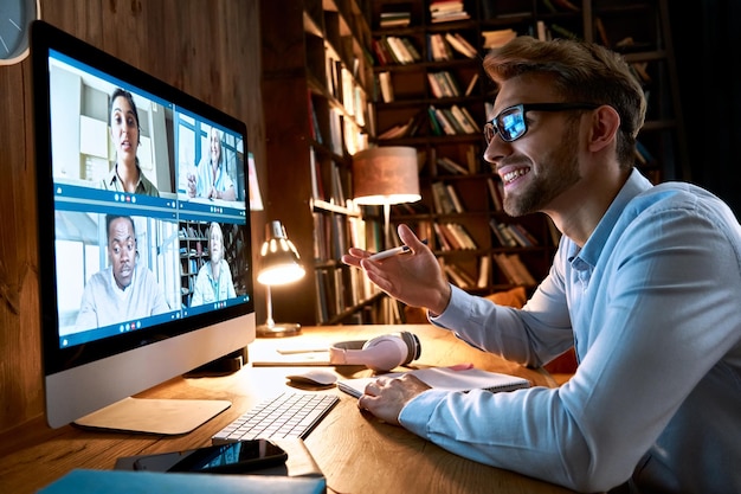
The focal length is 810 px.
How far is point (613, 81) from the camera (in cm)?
117.8
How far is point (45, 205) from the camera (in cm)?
82.4
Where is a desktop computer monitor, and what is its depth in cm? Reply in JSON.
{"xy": [134, 238], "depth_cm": 95.3}
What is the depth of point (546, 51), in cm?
117.0
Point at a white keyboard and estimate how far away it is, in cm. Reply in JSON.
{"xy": [278, 418], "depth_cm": 97.8}
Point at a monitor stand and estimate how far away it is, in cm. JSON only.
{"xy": [155, 415], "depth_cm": 103.6}
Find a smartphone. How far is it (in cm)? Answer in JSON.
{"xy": [218, 459], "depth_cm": 81.1}
